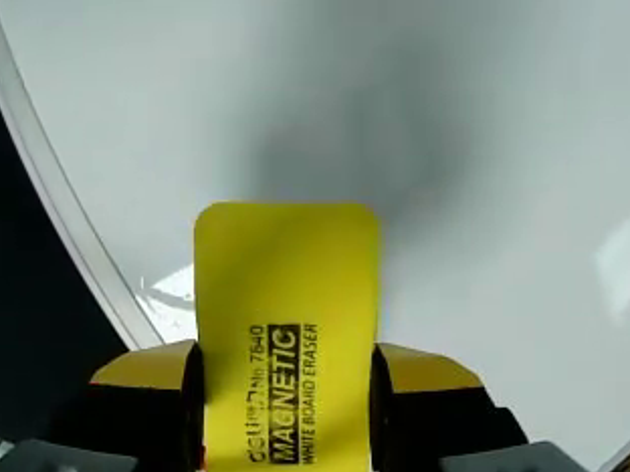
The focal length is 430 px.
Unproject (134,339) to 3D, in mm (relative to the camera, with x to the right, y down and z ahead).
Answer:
(-83, 51, 183)

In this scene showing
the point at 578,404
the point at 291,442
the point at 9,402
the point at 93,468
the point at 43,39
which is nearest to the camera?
the point at 93,468

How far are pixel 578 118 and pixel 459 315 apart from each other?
119mm

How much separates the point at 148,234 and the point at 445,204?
0.132m

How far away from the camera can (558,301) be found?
20.1 cm

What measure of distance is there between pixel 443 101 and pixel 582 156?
8.7cm

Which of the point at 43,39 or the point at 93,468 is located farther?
the point at 43,39

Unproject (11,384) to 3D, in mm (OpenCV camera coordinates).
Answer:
(-164, 91, 183)

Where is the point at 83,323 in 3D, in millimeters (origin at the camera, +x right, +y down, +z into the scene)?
(-109, 46, 181)

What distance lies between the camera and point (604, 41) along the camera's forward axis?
0.182m

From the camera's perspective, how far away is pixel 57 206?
0.170 meters

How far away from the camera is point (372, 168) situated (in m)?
0.180

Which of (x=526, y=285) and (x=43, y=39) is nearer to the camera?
(x=43, y=39)

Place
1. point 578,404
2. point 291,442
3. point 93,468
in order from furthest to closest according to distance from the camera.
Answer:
point 578,404, point 291,442, point 93,468

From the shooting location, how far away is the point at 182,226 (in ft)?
0.580

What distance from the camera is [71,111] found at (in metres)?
0.163

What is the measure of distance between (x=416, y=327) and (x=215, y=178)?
11.4 cm

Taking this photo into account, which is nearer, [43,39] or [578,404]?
[43,39]

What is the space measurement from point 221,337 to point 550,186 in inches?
6.86

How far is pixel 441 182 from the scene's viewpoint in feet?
0.604

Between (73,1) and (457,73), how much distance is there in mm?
185

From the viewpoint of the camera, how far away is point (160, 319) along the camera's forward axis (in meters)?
0.183

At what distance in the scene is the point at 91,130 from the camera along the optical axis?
0.166m
